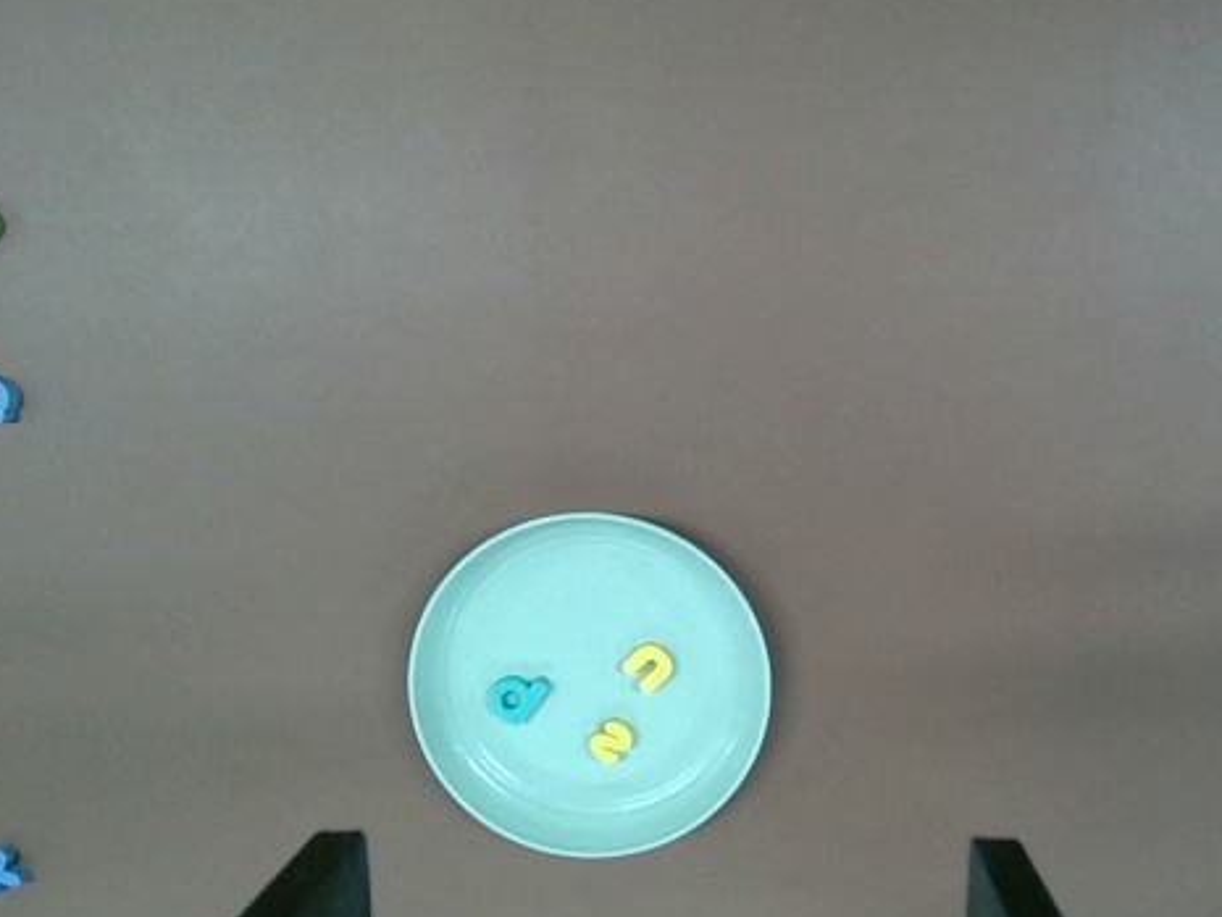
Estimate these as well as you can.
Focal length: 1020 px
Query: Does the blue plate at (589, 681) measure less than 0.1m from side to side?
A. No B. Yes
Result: A
